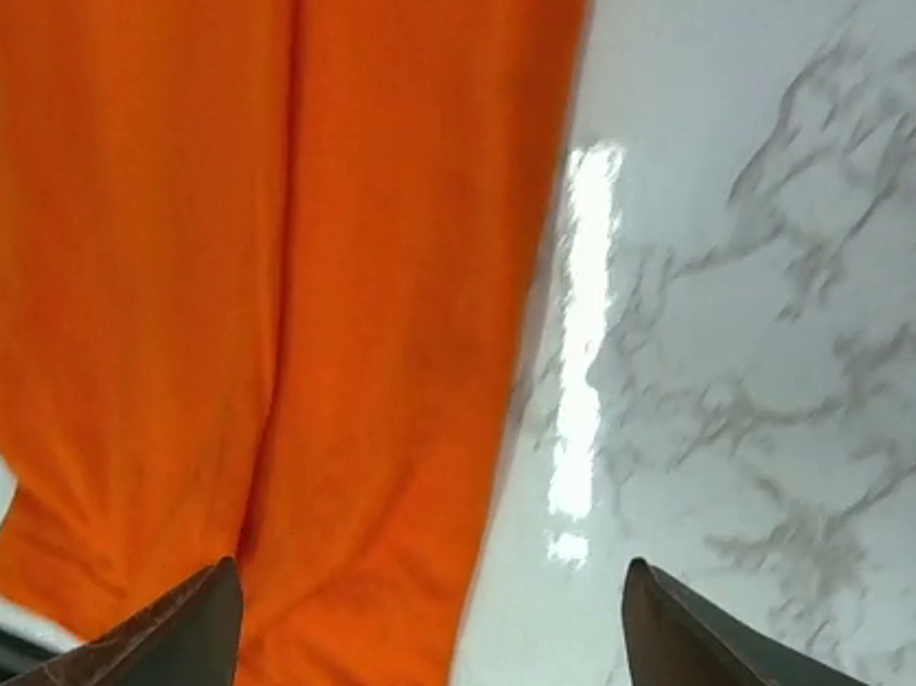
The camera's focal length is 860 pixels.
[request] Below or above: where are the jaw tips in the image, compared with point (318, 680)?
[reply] Above.
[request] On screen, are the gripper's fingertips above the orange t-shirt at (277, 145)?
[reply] No.
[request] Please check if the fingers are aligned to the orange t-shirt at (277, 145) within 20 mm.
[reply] No.
